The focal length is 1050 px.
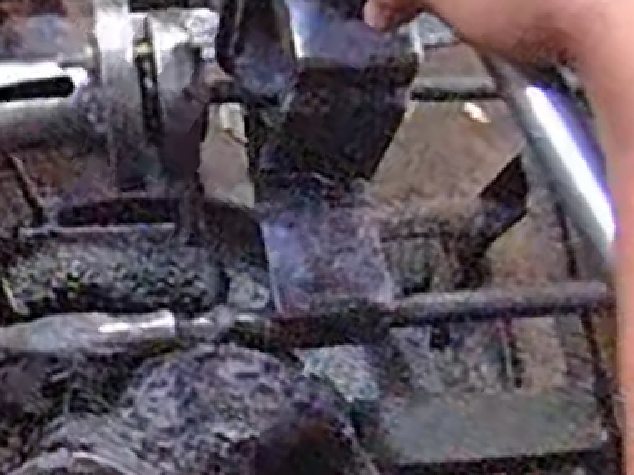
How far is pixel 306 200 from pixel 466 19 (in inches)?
7.44

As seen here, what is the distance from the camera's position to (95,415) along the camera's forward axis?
48.0 centimetres

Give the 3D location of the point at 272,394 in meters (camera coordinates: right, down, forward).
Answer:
(-0.021, 0.073, 0.487)

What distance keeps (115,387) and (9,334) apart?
0.056 metres

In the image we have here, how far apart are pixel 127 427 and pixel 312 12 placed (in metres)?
0.203

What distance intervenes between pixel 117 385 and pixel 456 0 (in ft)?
0.835

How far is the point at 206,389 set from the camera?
0.482 m

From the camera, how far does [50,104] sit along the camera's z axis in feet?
1.577

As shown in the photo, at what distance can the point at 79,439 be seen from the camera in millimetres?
475

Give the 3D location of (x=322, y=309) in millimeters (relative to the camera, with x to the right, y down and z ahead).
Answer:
(2, 33, 483)

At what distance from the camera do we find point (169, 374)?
1.591 ft

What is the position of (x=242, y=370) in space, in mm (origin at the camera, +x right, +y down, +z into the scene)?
(-35, 62, 483)

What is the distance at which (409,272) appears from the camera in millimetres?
498

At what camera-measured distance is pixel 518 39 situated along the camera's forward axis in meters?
0.310

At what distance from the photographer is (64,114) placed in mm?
486

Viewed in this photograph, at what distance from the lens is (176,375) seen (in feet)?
1.590
